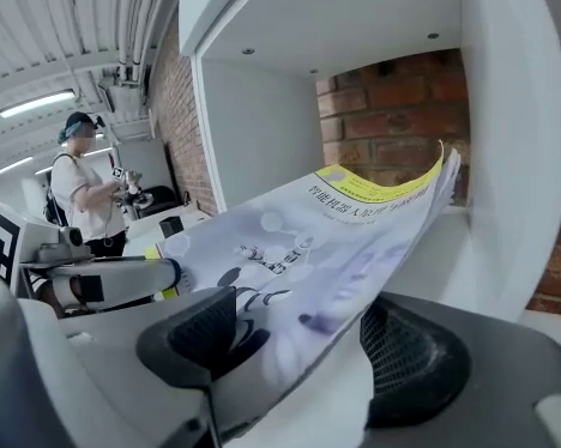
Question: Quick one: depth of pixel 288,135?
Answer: about 27.1 cm

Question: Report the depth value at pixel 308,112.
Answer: about 28.9 cm

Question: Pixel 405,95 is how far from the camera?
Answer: about 23.5 cm

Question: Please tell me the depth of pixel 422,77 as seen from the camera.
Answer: about 19.8 cm

